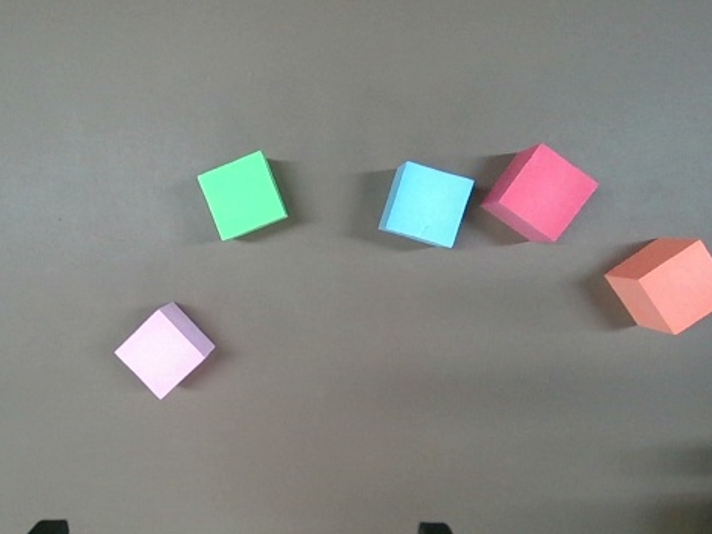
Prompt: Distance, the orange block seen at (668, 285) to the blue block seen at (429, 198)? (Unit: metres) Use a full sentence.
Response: distance from the orange block seen at (668, 285) to the blue block seen at (429, 198) is roughly 0.220m

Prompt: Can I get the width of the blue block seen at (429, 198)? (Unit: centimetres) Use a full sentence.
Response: From the image, the width of the blue block seen at (429, 198) is estimated at 6.5cm.

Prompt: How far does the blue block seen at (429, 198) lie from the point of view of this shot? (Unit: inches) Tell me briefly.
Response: The blue block seen at (429, 198) sits 19.9in from the camera.

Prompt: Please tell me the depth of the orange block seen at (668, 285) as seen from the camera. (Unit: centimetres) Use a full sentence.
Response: The orange block seen at (668, 285) has a depth from the camera of 50.5cm.

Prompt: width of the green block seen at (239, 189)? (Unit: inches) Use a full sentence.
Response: The physical width of the green block seen at (239, 189) comes out to 2.3in.

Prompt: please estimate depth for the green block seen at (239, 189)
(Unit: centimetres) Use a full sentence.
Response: The distance between the lens and the green block seen at (239, 189) is 51.1cm.

